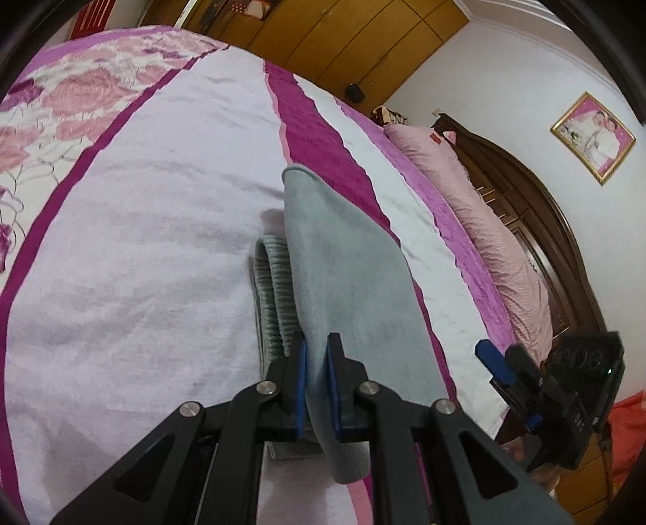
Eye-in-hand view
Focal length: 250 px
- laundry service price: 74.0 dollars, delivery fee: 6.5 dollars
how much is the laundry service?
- 74.0 dollars
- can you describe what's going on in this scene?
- a black gripper is reaching over a bed and its jaws are at a piece of grey fabric lying on the sheet. the bedding is white with purple stripes and a floral section, and there's a pink pillow by a dark wooden headboard. another gripper-like device is off to the right, and a framed picture hangs on the wall.
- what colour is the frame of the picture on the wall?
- the picture frame is gold.
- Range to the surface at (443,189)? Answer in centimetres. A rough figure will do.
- approximately 102 cm
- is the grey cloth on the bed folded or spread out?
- folded
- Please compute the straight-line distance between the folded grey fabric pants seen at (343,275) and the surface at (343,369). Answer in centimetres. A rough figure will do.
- approximately 7 cm
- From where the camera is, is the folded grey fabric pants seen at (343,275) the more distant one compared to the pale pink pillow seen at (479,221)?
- no
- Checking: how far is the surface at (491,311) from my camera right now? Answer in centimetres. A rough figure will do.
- approximately 57 cm
